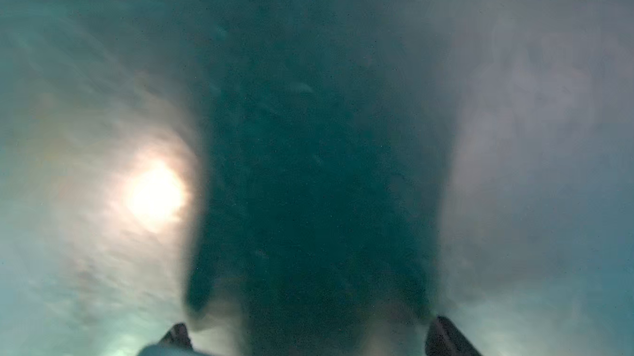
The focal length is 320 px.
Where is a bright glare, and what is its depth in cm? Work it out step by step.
Location: (156, 200)
Endpoints: (141, 175), (173, 219)
Span in the image = √((173 - 141)² + (219 - 175)²) = 54 px
True span ≈ 1.3 cm
Depth = focal length × true span / span in the image = 320 × 1.3 / 54 = 7.7 cm
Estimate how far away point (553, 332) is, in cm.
10.1
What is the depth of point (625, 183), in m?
0.072
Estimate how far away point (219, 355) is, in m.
0.106
